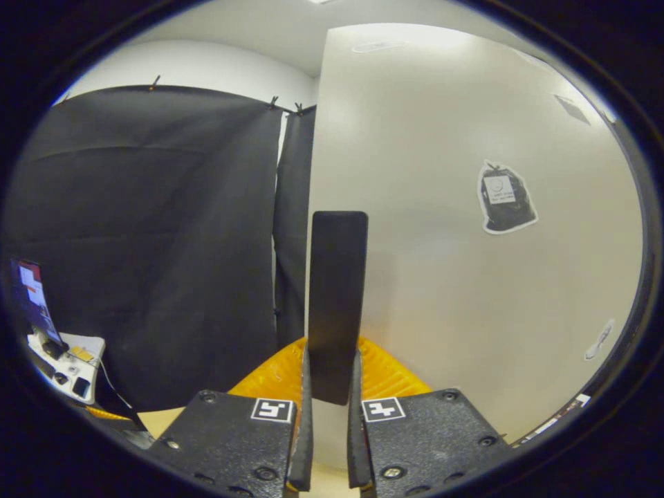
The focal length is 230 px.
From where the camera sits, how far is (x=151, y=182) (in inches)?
22.31

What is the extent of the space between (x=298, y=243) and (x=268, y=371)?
0.803 meters

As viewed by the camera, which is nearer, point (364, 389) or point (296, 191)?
point (364, 389)

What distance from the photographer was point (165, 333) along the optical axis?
609mm

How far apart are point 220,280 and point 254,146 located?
0.629m

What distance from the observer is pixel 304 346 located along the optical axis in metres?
0.121

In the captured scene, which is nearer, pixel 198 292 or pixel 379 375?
pixel 379 375

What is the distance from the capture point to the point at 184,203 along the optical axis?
662mm

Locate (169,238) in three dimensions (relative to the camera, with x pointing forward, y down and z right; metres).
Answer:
(0.642, -0.046, -0.588)

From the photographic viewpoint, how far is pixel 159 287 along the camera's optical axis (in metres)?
0.623

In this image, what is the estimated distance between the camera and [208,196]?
71.0 centimetres

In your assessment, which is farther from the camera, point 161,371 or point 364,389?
point 161,371

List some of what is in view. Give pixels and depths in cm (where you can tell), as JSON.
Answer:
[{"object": "monitor", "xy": [32, 297]}, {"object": "flat black door handle", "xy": [336, 297], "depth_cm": 11.4}]

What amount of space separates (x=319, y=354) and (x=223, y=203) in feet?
2.570

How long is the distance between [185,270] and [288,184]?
580mm

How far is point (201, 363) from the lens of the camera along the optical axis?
63.3 cm

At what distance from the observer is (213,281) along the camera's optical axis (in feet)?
2.341

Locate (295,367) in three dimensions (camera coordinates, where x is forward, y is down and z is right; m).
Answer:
(0.099, 0.070, -0.019)
